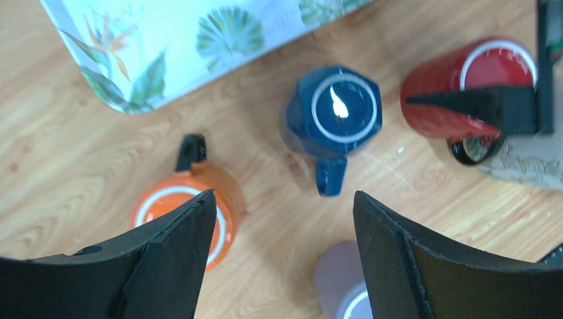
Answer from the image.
Which side of the orange mug near x=198, y=176 needs a block so the red mug near x=493, y=63 can't slide sideways into it, right or left, from the camera's view?
Answer: Right.
If the orange mug near x=198, y=176's image x-coordinate (increasing rightward) were mistakenly reported using the blue mug near x=331, y=115's, would the value be too small or too large?
Answer: Too large.
Reading the picture downward from its upper edge, which comes last, the orange mug near x=198, y=176 or the red mug near x=493, y=63?
Answer: The orange mug.
If the blue mug near x=331, y=115 tows the red mug near x=493, y=63 behind it, which way is the pair heading in the image, right or left?
Answer: Left.
